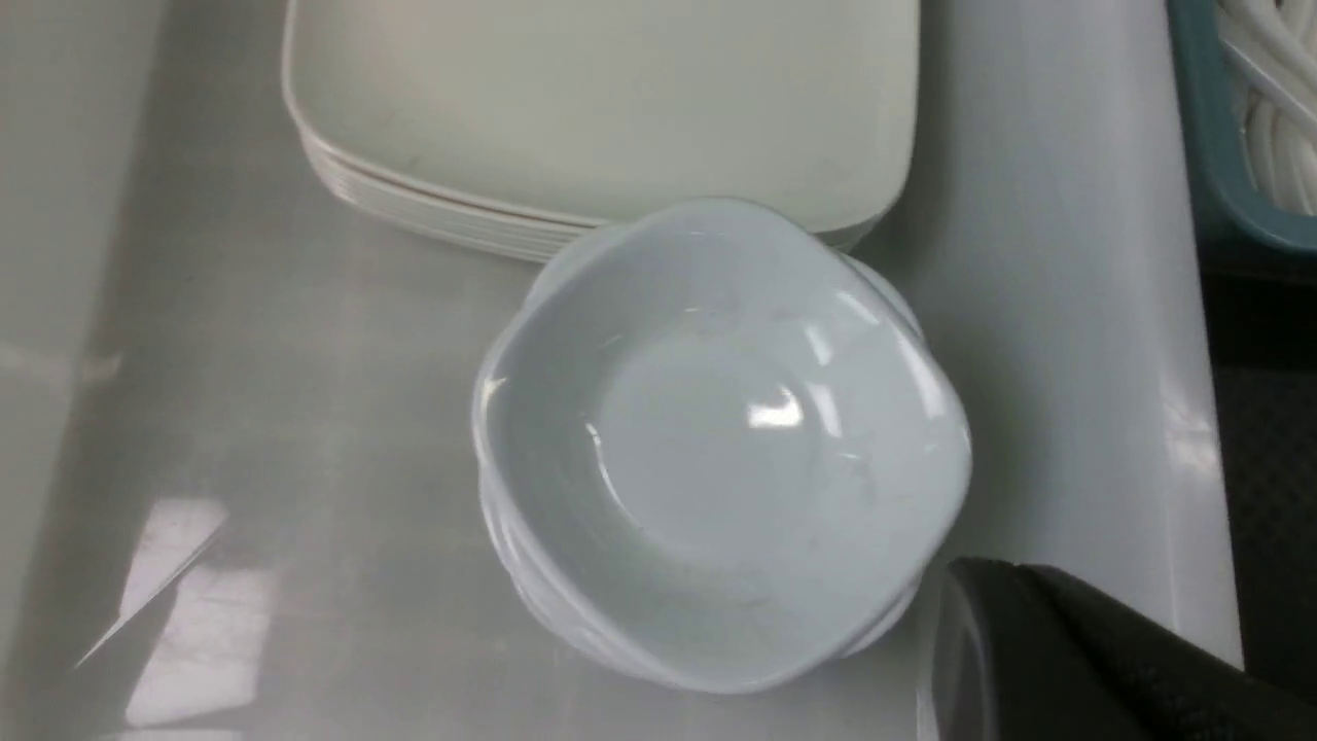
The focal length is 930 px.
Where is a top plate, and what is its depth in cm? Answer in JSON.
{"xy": [573, 111], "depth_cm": 36.0}
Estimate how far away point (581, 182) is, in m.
0.351
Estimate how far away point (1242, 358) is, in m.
0.427
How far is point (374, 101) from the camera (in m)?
0.345
